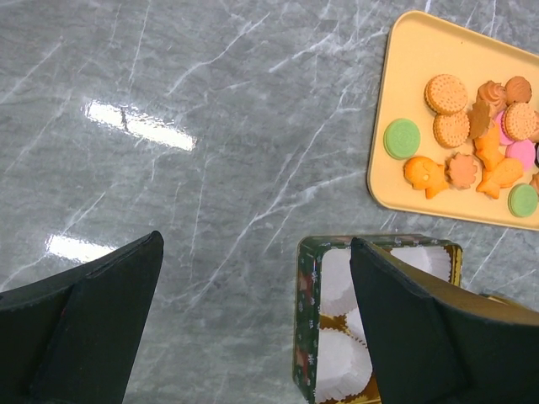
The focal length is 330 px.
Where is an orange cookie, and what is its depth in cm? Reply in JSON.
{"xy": [446, 94], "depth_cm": 37.3}
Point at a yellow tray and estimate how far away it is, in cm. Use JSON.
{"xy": [427, 46], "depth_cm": 38.2}
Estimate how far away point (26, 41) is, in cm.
27.0
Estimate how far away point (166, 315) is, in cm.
32.0
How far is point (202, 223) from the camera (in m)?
0.32
